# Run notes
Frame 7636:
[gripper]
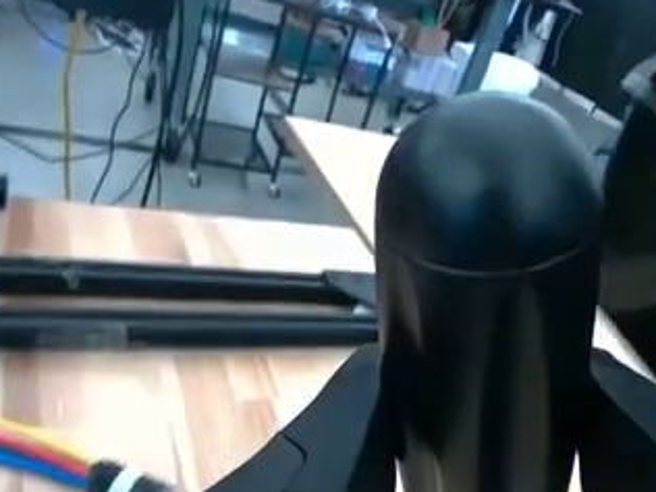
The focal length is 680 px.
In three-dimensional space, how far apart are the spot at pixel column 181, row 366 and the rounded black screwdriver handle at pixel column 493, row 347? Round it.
0.41 m
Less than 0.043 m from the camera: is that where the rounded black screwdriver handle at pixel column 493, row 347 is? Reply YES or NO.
NO
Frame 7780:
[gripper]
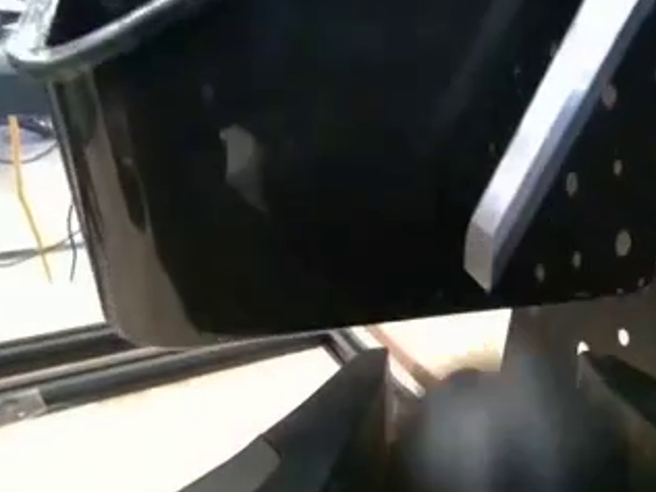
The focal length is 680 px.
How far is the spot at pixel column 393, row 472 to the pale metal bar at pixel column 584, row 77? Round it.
0.06 m
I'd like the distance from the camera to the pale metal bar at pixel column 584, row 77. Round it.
0.08 m
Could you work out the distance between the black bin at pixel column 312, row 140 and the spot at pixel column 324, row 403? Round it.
0.03 m
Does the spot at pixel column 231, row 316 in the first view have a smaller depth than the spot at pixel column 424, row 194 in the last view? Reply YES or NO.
NO
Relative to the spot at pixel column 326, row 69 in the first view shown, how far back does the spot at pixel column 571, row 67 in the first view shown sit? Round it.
1.46 m
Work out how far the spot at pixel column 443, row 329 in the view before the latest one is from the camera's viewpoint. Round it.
0.08 m
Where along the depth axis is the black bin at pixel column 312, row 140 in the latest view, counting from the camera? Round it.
0.08 m
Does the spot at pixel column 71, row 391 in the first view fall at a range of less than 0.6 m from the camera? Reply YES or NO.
YES
